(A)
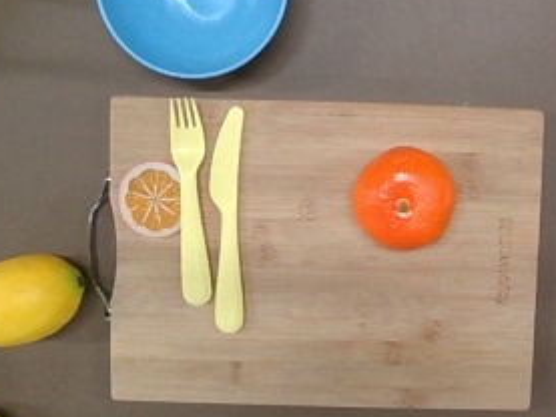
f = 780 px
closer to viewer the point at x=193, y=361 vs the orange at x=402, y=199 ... The orange at x=402, y=199
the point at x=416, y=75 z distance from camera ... 59 cm
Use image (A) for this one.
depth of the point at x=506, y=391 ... 60 cm
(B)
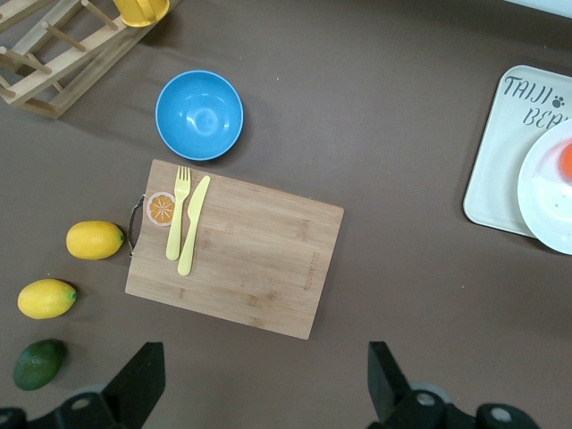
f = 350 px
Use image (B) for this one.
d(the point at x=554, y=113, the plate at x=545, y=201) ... 15 cm
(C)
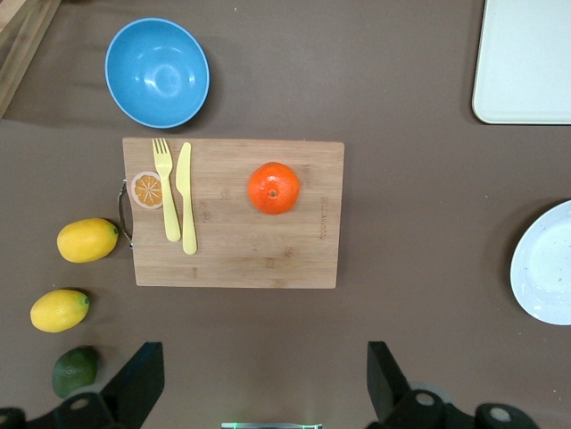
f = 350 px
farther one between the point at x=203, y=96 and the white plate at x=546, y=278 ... The white plate at x=546, y=278
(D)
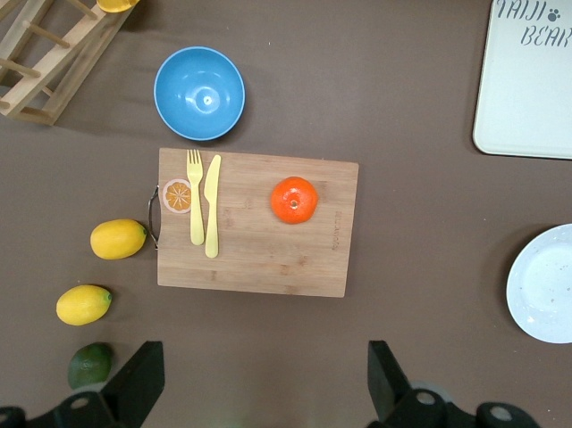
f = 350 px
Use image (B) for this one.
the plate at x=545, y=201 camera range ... 58 cm
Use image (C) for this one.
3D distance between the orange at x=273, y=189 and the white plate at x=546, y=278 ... 49 cm
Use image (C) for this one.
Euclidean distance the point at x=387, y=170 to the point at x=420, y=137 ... 7 cm
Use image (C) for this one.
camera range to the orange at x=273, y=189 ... 48 cm
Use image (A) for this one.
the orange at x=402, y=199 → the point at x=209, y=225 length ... 16 cm
